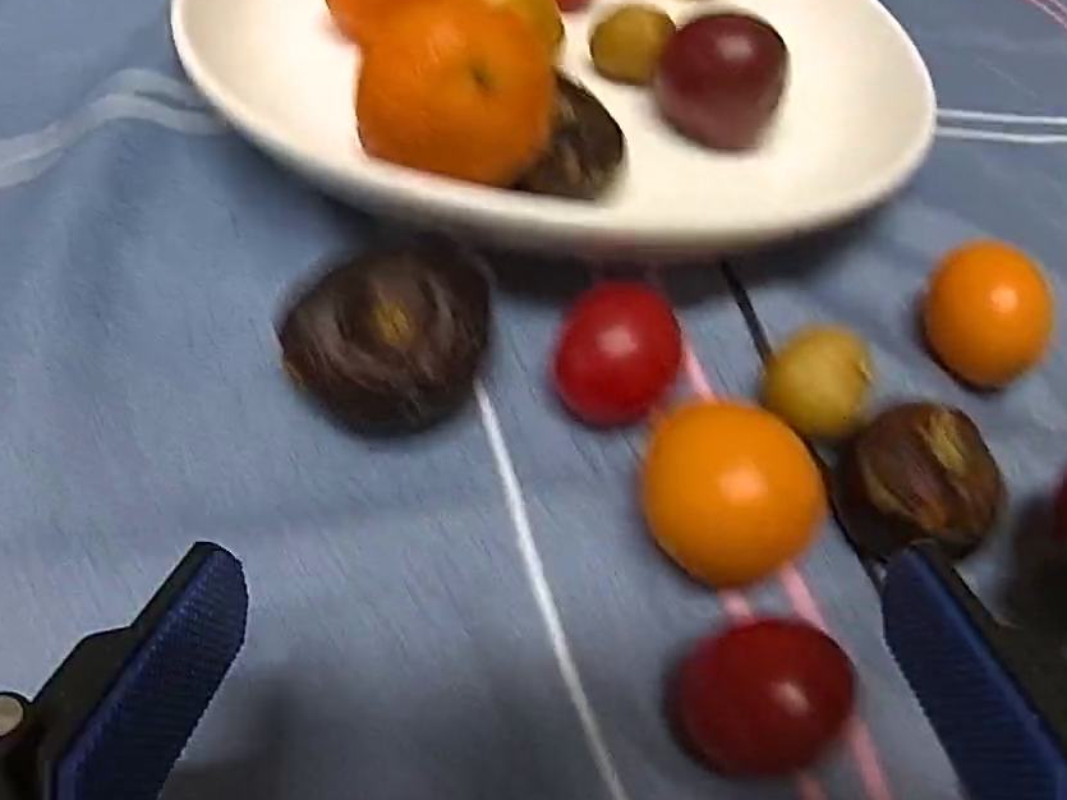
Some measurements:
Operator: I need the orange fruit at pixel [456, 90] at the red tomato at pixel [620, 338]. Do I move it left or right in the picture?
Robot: Right.
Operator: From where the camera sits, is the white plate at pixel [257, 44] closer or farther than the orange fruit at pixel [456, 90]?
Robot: Farther.
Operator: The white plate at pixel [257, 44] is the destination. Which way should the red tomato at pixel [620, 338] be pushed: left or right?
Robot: Left.
